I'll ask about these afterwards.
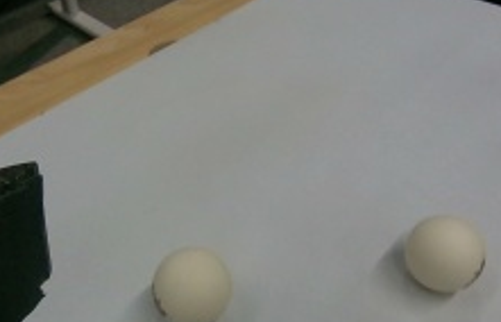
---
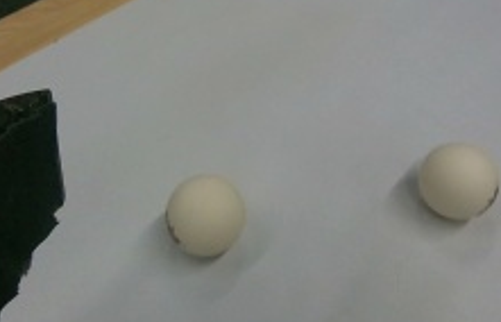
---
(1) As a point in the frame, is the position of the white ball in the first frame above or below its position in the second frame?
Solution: below
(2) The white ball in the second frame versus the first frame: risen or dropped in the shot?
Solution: risen
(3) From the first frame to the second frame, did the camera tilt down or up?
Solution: down
